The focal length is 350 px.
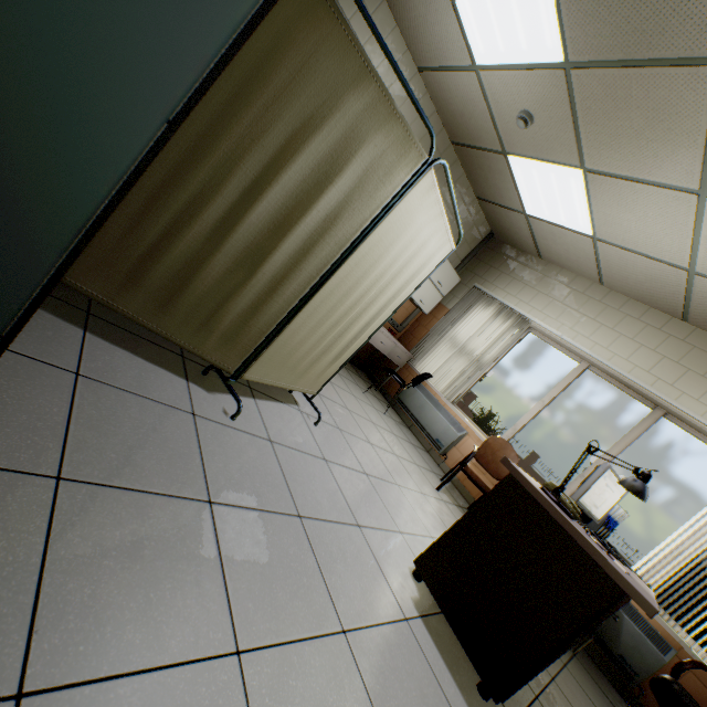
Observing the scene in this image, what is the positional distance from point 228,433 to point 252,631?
0.90m

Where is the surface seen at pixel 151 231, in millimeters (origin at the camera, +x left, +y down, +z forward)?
(849, -514, 1489)

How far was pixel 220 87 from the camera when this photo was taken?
52.9 inches

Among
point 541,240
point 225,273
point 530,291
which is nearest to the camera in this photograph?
point 225,273

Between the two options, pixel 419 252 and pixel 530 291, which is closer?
pixel 419 252

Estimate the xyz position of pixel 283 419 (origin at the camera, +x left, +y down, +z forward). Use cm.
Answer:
(48, 45, 241)

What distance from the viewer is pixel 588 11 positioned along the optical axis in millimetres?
2287

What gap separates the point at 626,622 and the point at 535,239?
4546 mm

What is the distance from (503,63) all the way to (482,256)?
3313 millimetres

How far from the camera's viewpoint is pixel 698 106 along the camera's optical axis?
224 cm

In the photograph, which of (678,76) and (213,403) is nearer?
(213,403)

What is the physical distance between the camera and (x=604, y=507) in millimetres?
2615

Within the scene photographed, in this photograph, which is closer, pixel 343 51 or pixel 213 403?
pixel 343 51

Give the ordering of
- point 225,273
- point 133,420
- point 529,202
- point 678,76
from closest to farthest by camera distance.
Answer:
point 133,420 < point 225,273 < point 678,76 < point 529,202

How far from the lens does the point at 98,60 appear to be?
480 millimetres

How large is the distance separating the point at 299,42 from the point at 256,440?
1.80m

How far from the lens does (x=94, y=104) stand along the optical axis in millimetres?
501

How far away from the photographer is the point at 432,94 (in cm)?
424

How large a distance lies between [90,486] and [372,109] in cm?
179

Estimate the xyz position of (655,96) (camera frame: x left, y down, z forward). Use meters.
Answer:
(-2.04, -1.73, 2.39)

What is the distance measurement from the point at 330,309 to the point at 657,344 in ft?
13.8

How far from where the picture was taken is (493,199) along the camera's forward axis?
202 inches

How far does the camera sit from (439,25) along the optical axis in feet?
10.9
